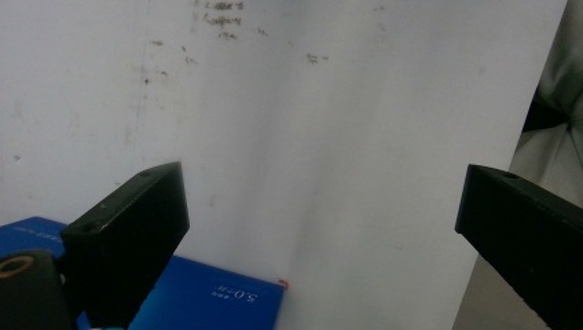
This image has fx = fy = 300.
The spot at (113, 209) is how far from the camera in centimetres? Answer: 6.8cm
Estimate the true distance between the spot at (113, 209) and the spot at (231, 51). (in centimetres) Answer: 19.1cm
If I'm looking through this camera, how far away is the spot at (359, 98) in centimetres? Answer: 22.6cm
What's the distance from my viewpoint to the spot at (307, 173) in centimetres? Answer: 24.0cm
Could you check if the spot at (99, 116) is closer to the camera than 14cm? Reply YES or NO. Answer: NO
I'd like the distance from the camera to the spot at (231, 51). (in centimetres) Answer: 23.2cm
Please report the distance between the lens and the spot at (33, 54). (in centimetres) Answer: 25.2cm
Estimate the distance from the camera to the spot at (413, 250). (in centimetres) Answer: 24.0cm
